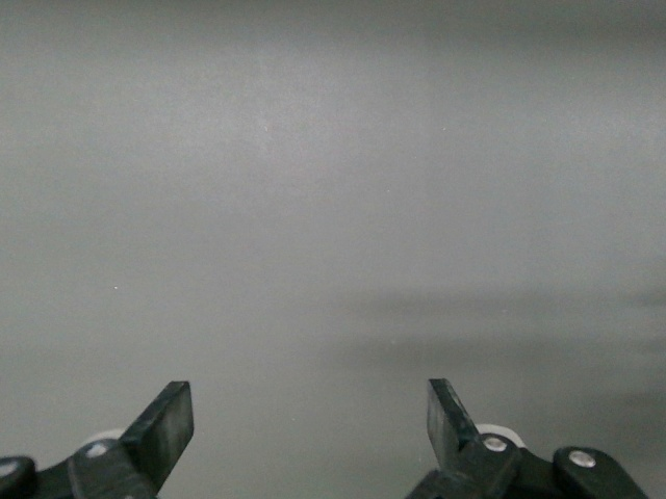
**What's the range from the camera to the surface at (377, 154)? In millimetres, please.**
519 mm

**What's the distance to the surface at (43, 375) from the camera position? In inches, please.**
22.3 in

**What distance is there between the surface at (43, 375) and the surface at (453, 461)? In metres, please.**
0.648 m

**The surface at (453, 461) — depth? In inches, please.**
4.5 in

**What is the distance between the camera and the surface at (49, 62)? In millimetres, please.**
511 mm

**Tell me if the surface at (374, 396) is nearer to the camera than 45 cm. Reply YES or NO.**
NO

